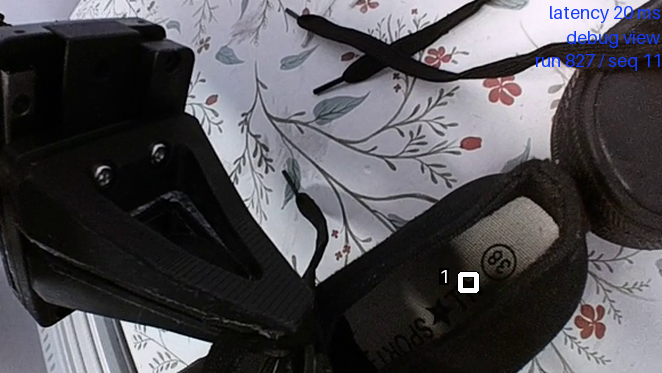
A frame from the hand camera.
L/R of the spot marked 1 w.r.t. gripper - Right.
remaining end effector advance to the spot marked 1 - 3.4 centimeters.
